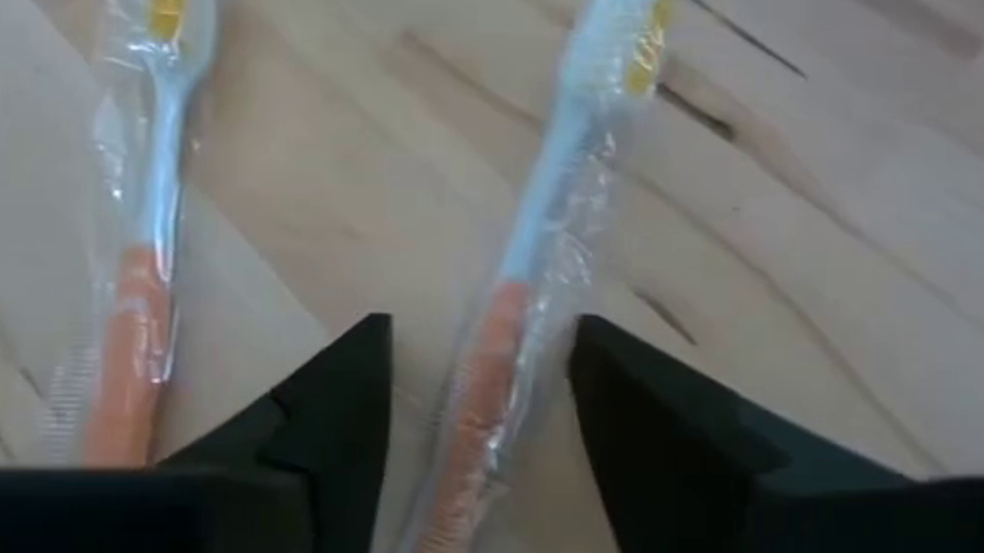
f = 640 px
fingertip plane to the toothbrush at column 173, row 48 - 3.6 centimeters.
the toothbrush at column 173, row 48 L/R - Left.
